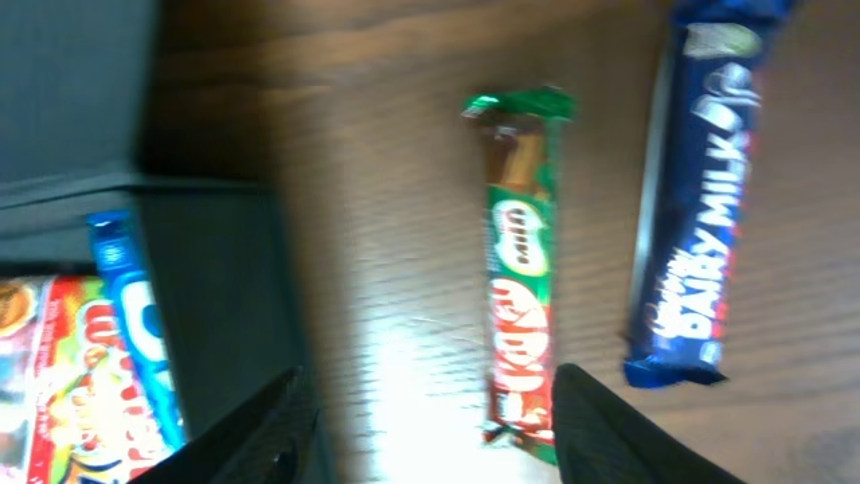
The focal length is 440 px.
The displacement from the fingertips to the green-and-red KitKat Milo bar located at (520,116) in the end-effector frame is three centimetres right, five centimetres up and nine centimetres forward.
